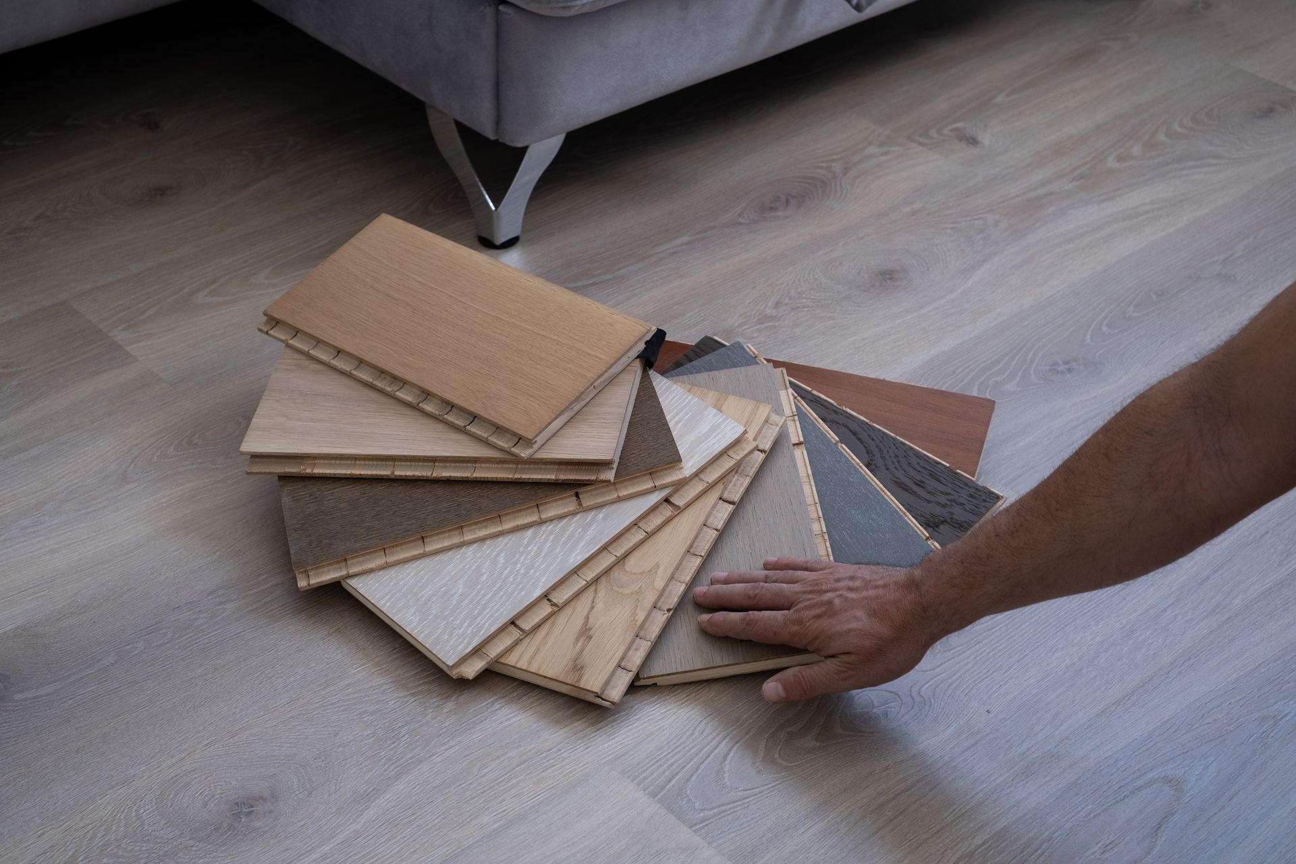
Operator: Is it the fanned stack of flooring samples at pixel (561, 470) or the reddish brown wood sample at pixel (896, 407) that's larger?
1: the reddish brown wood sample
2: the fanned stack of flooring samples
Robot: 2
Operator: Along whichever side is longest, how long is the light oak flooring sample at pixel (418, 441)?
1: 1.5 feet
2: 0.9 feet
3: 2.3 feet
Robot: 2
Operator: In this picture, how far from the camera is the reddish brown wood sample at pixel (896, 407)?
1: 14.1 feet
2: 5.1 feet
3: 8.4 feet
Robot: 2
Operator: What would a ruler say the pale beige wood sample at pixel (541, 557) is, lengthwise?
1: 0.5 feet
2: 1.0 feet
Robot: 2
